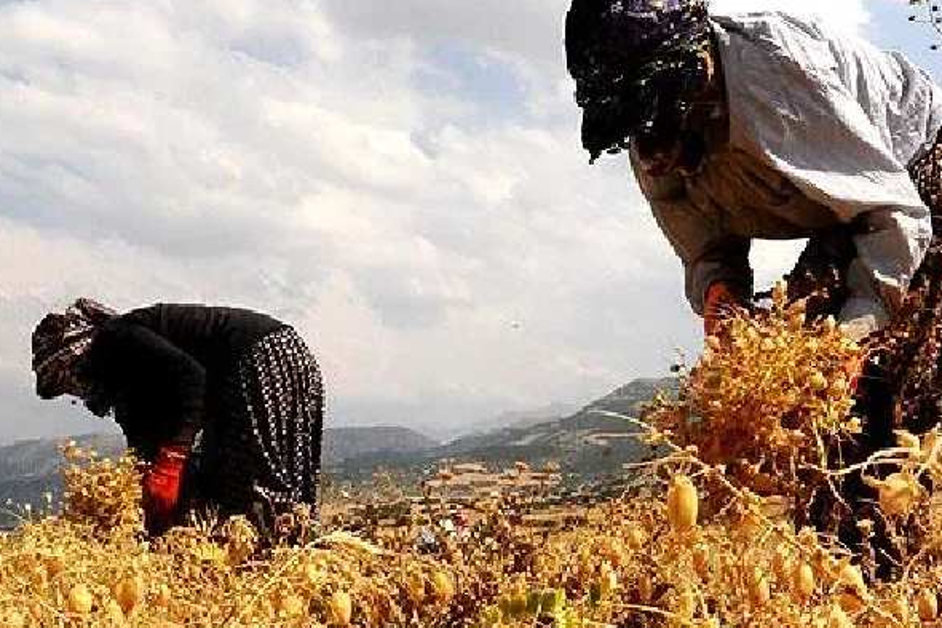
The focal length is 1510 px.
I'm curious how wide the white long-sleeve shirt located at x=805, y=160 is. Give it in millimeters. Side to side, the width of the white long-sleeve shirt located at x=805, y=160 is about 498 mm.
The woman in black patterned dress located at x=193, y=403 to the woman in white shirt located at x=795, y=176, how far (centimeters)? The actual distance between the woman in black patterned dress located at x=193, y=403 and the woman in white shirt located at x=795, y=176 is close to 218 cm.
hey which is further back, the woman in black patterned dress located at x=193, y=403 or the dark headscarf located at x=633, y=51 Of the two, the woman in black patterned dress located at x=193, y=403 and the dark headscarf located at x=633, y=51, the farther is the woman in black patterned dress.
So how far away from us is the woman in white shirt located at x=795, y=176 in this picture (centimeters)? The camera is separated from the woman in white shirt located at x=795, y=176 by 233 cm.
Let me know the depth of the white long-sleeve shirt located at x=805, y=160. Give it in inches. The distance between the lens and the white long-sleeve shirt located at x=805, y=160 is 93 in.
